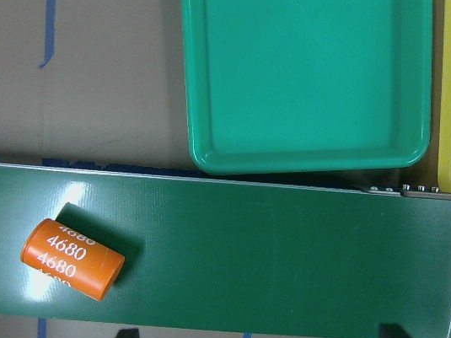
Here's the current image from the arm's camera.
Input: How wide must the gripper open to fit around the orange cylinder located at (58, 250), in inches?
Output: The orange cylinder located at (58, 250) is approximately 1.8 inches in width.
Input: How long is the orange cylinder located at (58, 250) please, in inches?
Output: The estimated length of the orange cylinder located at (58, 250) is 3.4 inches.
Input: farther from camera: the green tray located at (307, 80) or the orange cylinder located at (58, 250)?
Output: Looking at the green tray located at (307, 80) and the orange cylinder located at (58, 250), the one further back is the green tray.
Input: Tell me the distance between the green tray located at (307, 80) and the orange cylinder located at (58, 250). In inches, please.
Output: Straight-line distance, the green tray located at (307, 80) to the orange cylinder located at (58, 250): 11.9 inches.
